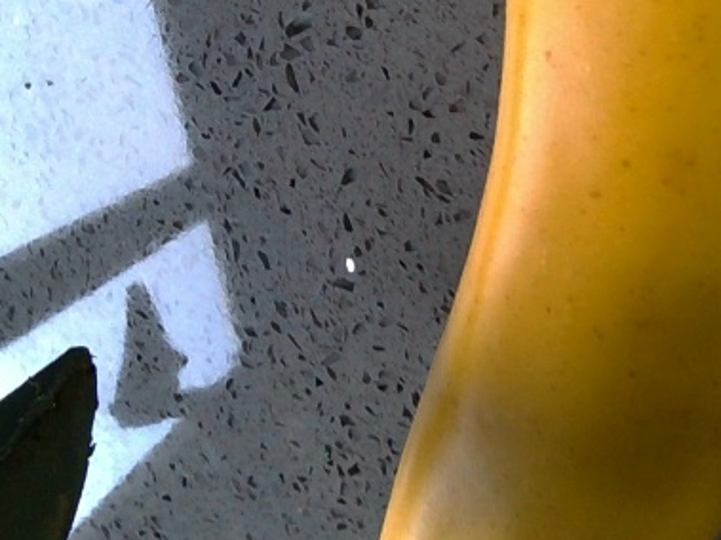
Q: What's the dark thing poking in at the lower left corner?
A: Probably a gripper fingertip
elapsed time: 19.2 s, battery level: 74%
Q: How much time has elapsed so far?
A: So far, 19.2 seconds have elapsed.
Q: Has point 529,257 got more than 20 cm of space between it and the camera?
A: Nope.
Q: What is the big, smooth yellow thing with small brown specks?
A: It is a banana, seen very close up.
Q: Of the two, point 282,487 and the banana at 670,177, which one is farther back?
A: Point 282,487.
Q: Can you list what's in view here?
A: A banana, a speckled grey surface, a dark pointed tip, patches of light and shadows
